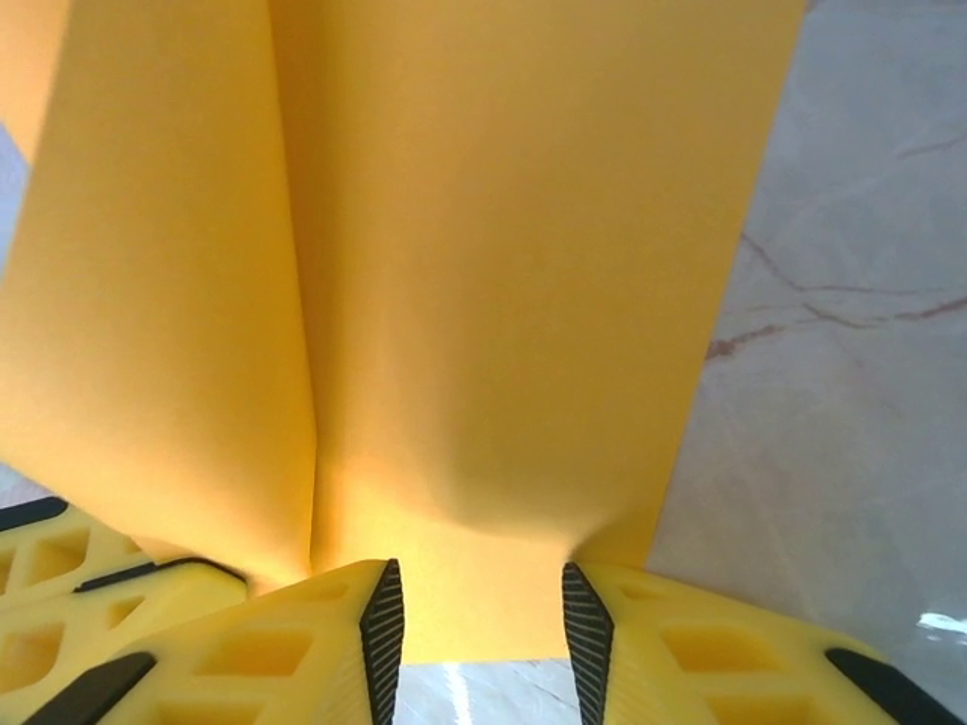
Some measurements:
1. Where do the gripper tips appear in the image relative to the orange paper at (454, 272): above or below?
below
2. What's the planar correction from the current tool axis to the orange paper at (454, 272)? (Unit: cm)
left 0.4 / up 5.0
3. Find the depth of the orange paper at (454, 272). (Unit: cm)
7.5
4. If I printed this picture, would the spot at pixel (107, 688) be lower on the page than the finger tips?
yes
